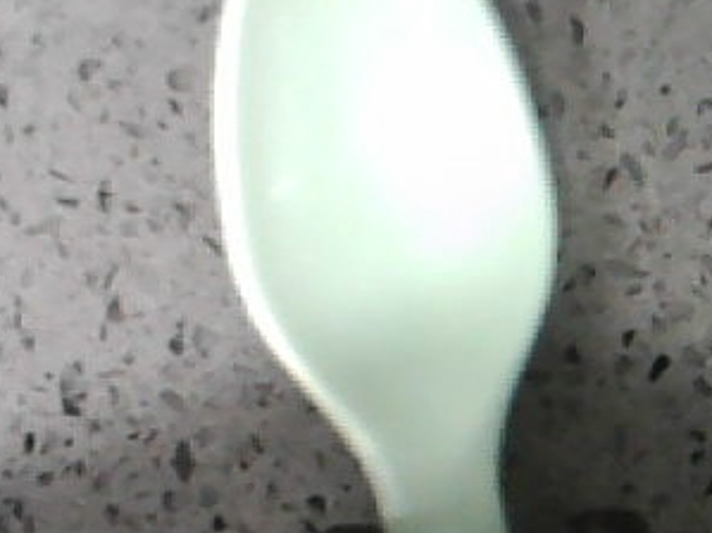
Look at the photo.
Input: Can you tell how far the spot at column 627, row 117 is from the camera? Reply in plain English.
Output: Looks like 5.1 inches.
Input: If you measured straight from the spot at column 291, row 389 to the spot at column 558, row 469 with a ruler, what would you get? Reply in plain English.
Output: Around 1.3 inches, point to point.
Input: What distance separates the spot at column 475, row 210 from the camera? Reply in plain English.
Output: It's roughly 4.7 inches from the lens.
